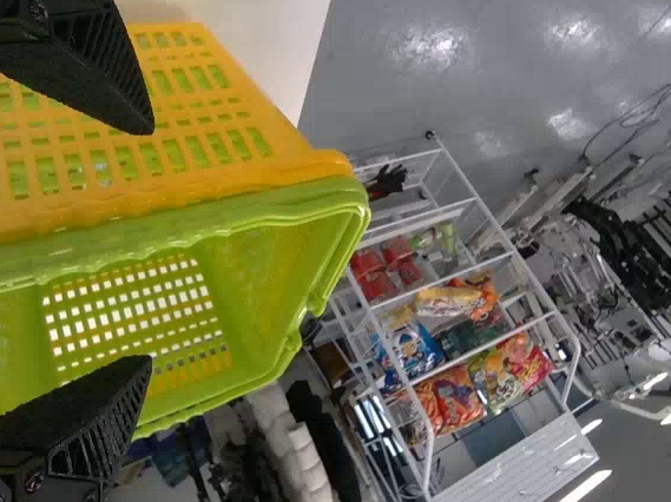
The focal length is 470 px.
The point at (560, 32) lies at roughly 6 ft from the camera.
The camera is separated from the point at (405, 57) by 5 ft.
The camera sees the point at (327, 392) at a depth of 13 ft.
